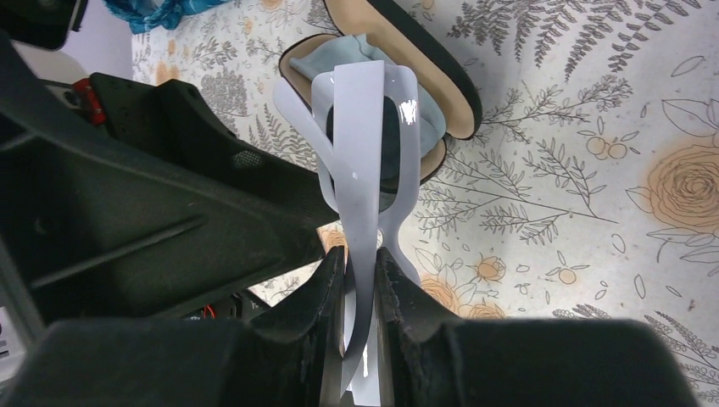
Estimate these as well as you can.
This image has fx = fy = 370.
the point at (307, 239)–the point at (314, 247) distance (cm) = 0.4
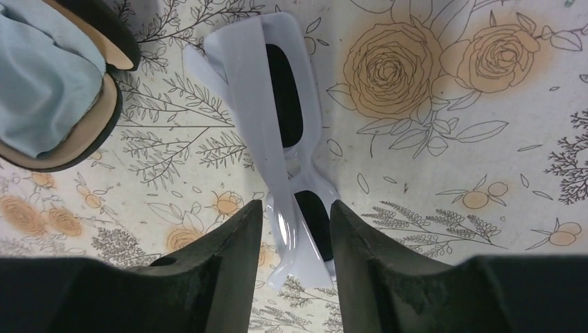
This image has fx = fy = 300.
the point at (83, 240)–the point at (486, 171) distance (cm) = 27.8
